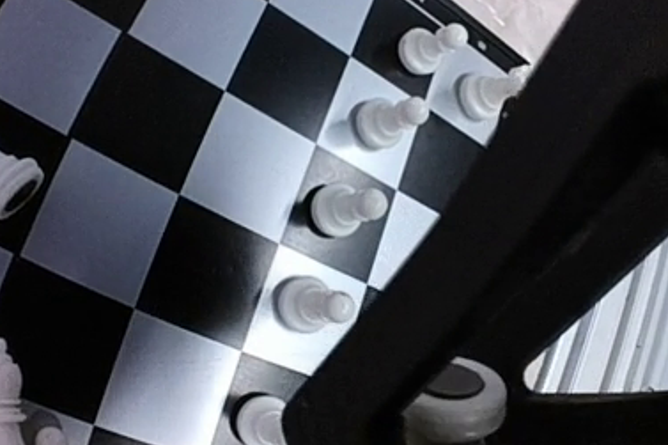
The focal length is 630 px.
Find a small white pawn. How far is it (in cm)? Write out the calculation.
Position in the image: (422, 50)
Edges: (398, 54), (465, 45)
Apparent size = sqrt((465 - 398)^2 + (54 - 45)^2) = 68 px
Actual size: about 2.2 cm
Depth = focal length * actual size / apparent size = 630 * 2.2 / 68 = 20.4 cm
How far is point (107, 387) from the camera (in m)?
0.134
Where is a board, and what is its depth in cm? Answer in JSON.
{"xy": [162, 27], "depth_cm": 15.6}
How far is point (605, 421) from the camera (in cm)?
8.1
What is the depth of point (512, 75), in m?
0.239
